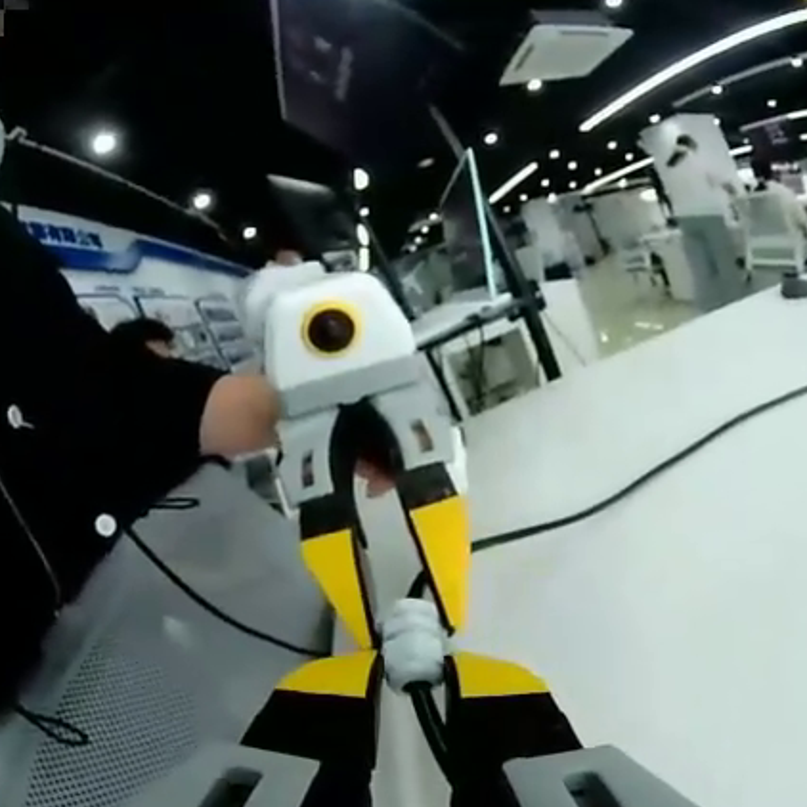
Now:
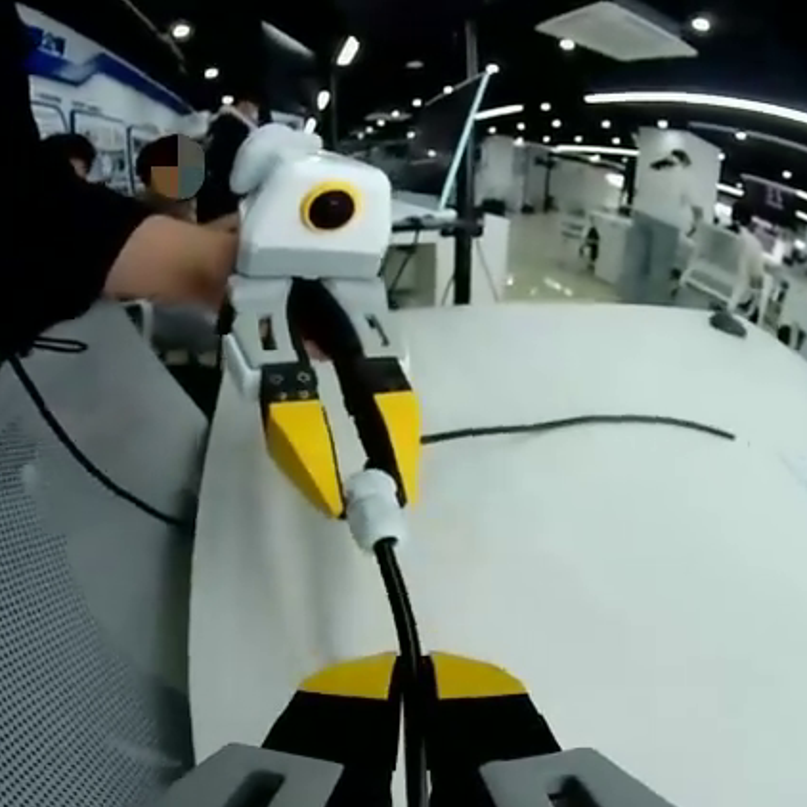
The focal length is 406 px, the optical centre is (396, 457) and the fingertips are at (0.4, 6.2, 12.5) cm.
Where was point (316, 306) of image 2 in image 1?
[366, 428]
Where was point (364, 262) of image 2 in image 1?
[390, 372]
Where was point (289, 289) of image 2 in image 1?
[335, 419]
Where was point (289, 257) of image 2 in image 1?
[318, 388]
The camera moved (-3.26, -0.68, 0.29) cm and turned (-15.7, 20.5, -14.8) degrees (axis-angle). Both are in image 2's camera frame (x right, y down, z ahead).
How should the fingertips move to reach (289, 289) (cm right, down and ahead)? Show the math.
Match in image 1: (335, 419)
Lens distortion: too large to triangulate
Depth ≈ 19.0 cm
Right of the camera ≈ -5.5 cm
Down from the camera ≈ -8.6 cm
Offset = (right, down, depth) - fingertips = (-5.5, -8.6, 19.0) - (0.4, 6.2, 12.5) = (-5.9, -14.8, 6.5) cm
If I closed now, would that point be between the fingertips? no
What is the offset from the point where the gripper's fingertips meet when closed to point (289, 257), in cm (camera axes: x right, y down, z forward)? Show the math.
Match in image 1: (318, 388)
Lens distortion: too large to triangulate
Depth ≈ 17.5 cm
Right of the camera ≈ -5.2 cm
Down from the camera ≈ -9.7 cm
Offset = (right, down, depth) - fingertips = (-5.2, -9.7, 17.5) - (0.4, 6.2, 12.5) = (-5.6, -15.9, 5.0) cm
If I closed now, would that point be between the fingertips? no
